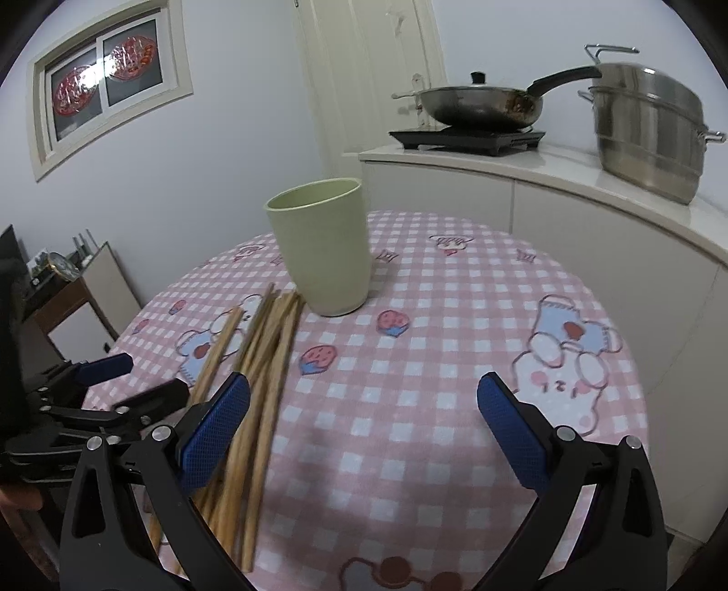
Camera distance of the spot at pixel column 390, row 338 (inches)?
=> 8.3 in.
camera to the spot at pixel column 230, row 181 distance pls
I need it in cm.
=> 133.7 cm.
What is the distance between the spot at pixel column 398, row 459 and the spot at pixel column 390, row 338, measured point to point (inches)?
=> 3.8 in.
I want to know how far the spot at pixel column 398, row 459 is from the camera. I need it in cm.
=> 13.3 cm.
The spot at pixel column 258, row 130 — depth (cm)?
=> 129.4 cm.
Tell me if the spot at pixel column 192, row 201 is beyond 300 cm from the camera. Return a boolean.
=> False
